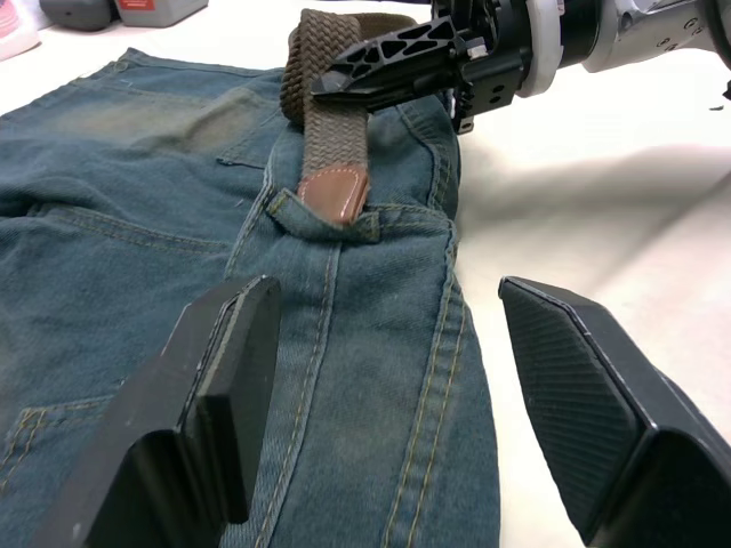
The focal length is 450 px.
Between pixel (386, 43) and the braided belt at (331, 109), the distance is 4.3 cm.
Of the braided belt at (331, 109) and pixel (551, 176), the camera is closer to the braided belt at (331, 109).
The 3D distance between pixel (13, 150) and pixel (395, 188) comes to 27.1 cm.
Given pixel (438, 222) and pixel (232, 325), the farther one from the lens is pixel (438, 222).
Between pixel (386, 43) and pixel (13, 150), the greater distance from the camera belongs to pixel (13, 150).
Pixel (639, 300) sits 21.6 cm from the camera.
